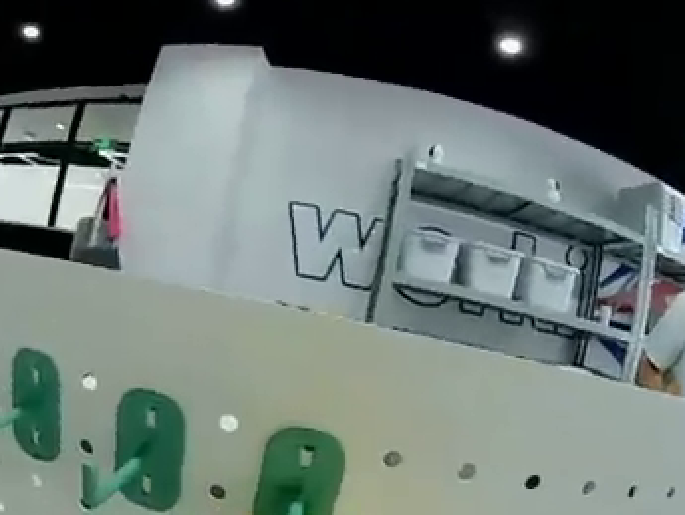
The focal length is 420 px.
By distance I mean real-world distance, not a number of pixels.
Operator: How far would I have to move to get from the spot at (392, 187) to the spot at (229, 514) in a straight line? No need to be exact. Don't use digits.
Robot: two hundred fifty-four centimetres
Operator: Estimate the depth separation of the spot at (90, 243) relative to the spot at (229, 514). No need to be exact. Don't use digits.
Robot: two hundred three centimetres
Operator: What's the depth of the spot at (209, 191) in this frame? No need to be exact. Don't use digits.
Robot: two hundred thirty-three centimetres
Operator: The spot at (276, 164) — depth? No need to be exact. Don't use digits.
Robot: two hundred fifty-eight centimetres
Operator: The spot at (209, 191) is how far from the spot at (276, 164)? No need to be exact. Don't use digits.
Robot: forty-eight centimetres
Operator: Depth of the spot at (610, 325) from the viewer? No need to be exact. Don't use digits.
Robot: two hundred ten centimetres
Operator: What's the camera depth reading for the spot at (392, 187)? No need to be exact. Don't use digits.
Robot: two hundred fifty-seven centimetres
